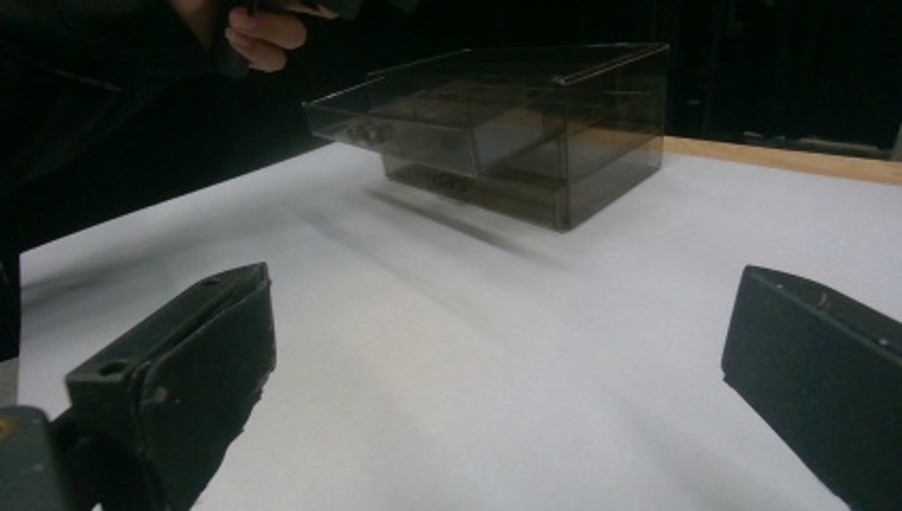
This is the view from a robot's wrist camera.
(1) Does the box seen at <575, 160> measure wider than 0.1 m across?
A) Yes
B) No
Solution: A)
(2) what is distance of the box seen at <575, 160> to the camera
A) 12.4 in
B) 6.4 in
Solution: A)
